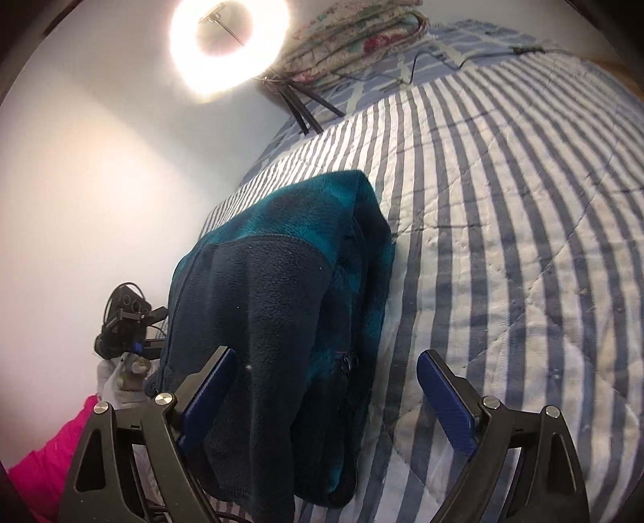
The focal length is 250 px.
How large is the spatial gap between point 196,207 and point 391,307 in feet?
2.258

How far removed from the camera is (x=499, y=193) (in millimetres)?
142

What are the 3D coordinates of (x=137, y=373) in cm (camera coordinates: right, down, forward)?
(-27.5, 14.1, 27.4)

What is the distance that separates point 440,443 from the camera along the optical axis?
9.6cm

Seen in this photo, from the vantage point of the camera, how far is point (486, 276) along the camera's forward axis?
0.125 meters

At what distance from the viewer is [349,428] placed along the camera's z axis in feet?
0.416

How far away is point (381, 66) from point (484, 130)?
678mm

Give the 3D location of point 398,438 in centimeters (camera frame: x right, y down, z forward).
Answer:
(4.1, 8.8, 11.2)

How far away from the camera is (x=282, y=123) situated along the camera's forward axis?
91.9 centimetres

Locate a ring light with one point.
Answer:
(229, 44)

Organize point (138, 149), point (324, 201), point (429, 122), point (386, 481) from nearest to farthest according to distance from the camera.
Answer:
point (386, 481) < point (324, 201) < point (429, 122) < point (138, 149)

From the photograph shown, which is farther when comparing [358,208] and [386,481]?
[358,208]

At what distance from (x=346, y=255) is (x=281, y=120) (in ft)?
3.389

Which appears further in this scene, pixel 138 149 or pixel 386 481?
pixel 138 149

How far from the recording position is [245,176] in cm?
77.2

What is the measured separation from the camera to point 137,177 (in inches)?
20.08

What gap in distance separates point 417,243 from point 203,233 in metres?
0.618

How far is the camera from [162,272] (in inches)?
22.56
